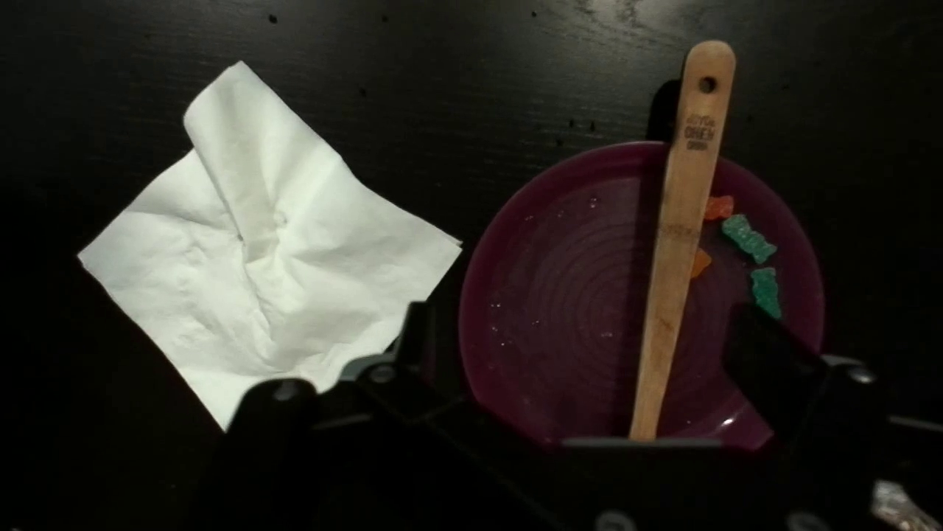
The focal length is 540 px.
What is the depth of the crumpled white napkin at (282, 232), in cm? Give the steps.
Actual size ≈ 15.4 cm
Endpoints: (174, 365), (342, 160)
Size in pixels = √((342 − 174)² + (365 − 160)²) = 265 px
Depth = focal length × actual size ÷ size in pixels = 540 × 15.4 ÷ 265 = 31.4 cm
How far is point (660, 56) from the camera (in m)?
0.277
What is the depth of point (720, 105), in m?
0.242
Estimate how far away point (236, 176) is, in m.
0.281
